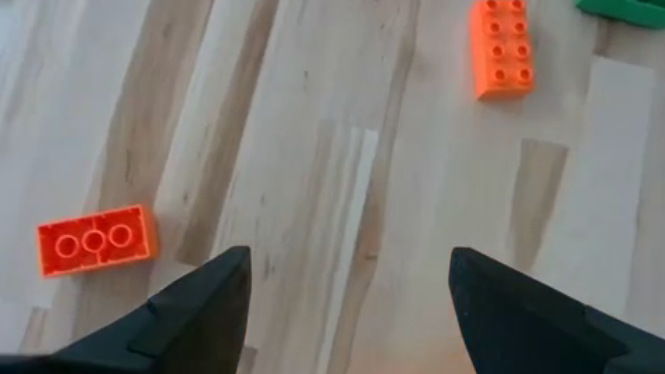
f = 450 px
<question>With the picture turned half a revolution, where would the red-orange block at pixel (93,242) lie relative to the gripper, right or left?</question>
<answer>Right</answer>
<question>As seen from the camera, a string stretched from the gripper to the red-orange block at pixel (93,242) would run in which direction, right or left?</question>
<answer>Left</answer>
